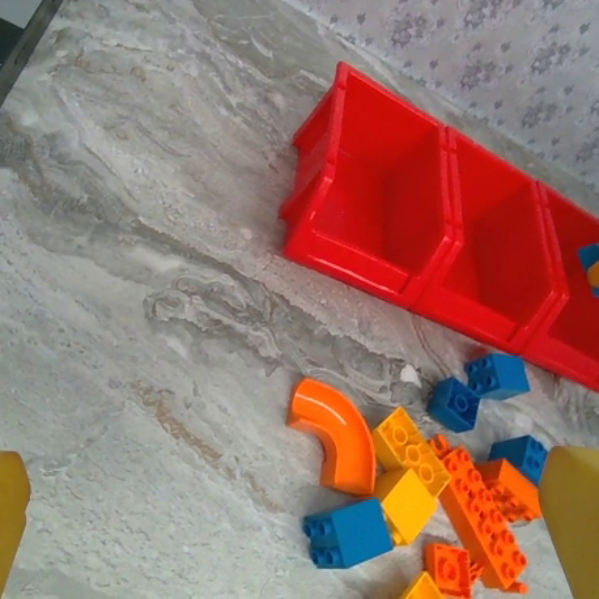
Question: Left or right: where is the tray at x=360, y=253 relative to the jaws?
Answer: Right.

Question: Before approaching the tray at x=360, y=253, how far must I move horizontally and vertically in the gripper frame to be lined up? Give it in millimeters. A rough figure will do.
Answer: Right: 61 mm and down: 76 mm.

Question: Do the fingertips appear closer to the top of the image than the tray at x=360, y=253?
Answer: No.

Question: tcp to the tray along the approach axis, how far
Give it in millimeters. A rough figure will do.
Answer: ~300 mm.

